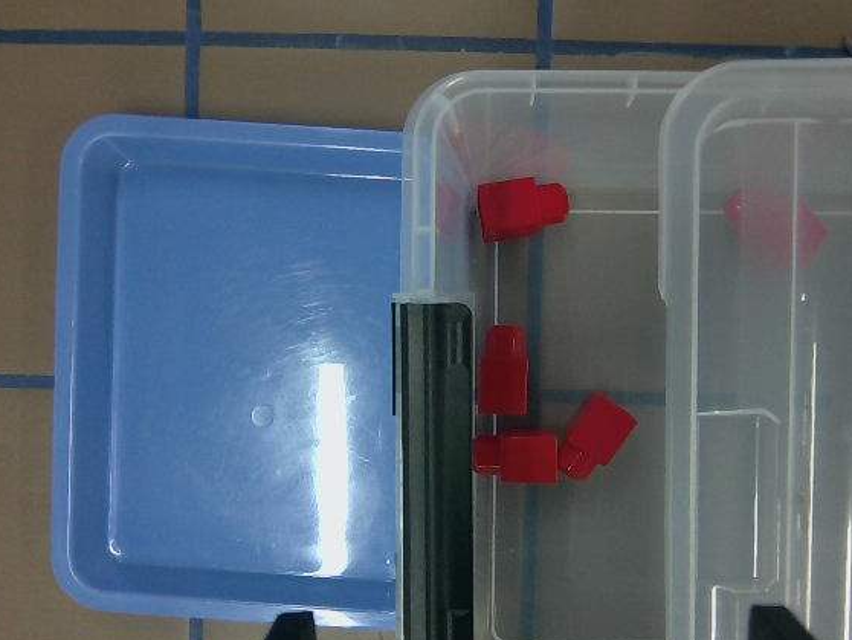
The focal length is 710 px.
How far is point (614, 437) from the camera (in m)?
0.450
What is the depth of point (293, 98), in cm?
47.5
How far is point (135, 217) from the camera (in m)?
0.478
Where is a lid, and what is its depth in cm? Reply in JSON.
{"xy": [229, 248], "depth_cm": 48.0}
